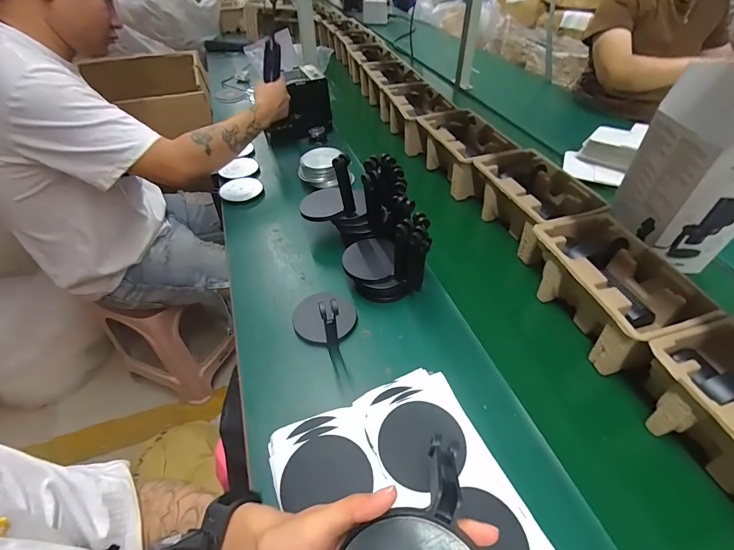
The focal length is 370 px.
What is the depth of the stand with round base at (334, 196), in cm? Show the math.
Edge pixels: (332, 159), (331, 219)
Physical size: about 10.7 cm
Size in the image = sqrt((332 - 331)^2 + (219 - 159)^2) = 60 px
Distance = focal length * physical size / size in the image = 370 * 10.7 / 60 = 66.0 cm
